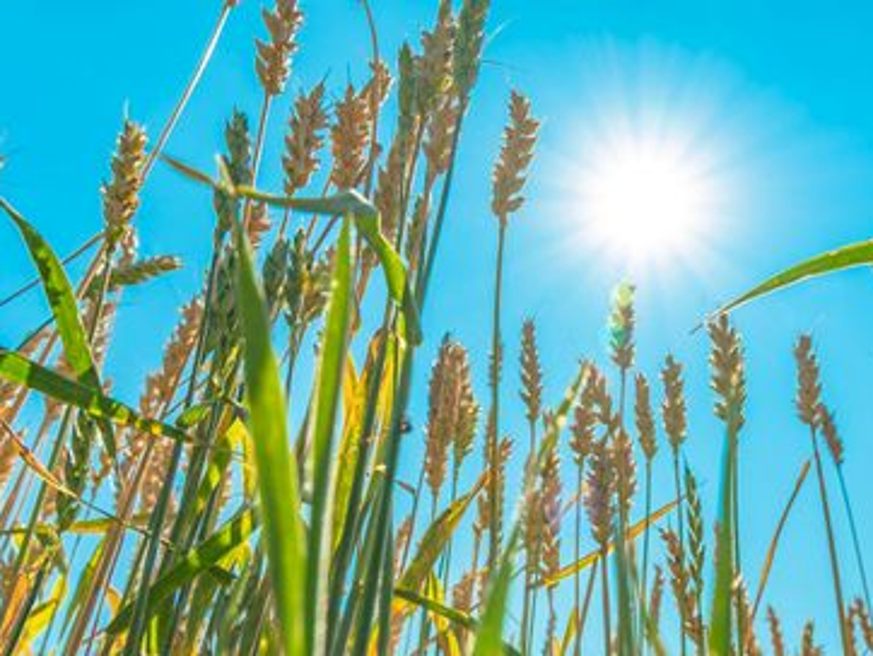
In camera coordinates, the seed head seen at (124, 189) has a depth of 26.8 in.
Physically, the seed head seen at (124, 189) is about 3.0 in in length.
